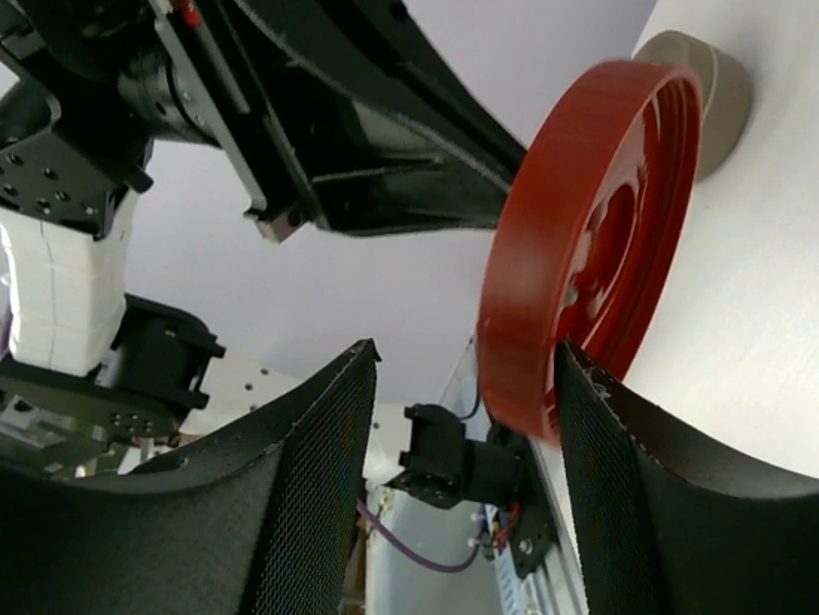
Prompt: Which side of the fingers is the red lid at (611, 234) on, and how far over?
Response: 50 millimetres to the right

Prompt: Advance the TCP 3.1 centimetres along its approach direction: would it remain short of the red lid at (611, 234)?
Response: Yes

